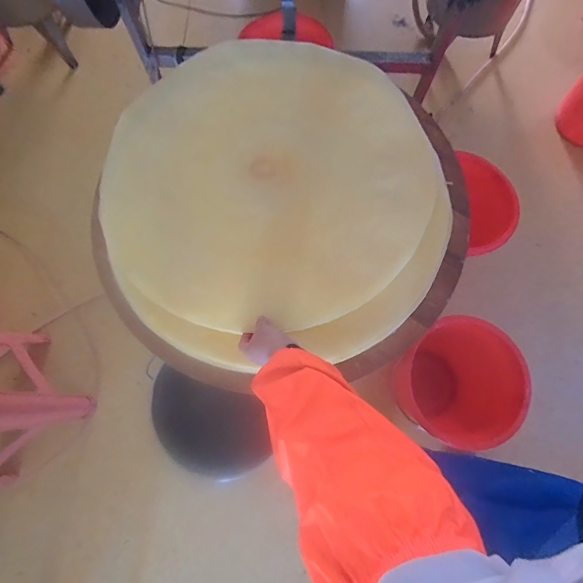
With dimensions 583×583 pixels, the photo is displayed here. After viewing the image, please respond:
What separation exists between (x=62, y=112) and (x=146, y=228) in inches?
52.47

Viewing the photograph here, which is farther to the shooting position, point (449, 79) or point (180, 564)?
point (449, 79)

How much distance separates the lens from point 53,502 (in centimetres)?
101.8

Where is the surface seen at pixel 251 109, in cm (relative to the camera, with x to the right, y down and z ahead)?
(-8.5, -38.8, 74.1)

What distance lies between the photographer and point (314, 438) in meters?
0.328

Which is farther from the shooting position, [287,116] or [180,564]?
[180,564]

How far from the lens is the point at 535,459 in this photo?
3.499ft

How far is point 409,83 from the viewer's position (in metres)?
1.007

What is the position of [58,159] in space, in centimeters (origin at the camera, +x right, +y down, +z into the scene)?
(-100.3, -57.0, 149.3)

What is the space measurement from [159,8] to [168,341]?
3.393 feet

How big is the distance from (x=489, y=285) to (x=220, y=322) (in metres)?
0.992

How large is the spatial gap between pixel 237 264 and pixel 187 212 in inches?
5.83

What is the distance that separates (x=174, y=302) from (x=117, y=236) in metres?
0.174

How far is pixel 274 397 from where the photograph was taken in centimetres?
40.0

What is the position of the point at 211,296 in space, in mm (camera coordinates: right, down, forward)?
(-148, 9, 643)

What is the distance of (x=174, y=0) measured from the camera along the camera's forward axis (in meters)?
1.023

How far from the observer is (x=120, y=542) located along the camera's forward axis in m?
1.029

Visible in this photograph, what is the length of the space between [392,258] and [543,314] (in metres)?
0.869

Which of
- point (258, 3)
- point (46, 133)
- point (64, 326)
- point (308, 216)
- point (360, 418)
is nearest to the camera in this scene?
point (360, 418)

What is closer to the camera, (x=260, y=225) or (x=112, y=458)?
(x=260, y=225)

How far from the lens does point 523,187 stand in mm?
1277

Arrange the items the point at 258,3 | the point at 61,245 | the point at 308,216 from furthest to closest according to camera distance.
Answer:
the point at 61,245, the point at 258,3, the point at 308,216

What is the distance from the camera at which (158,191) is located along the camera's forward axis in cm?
69.4
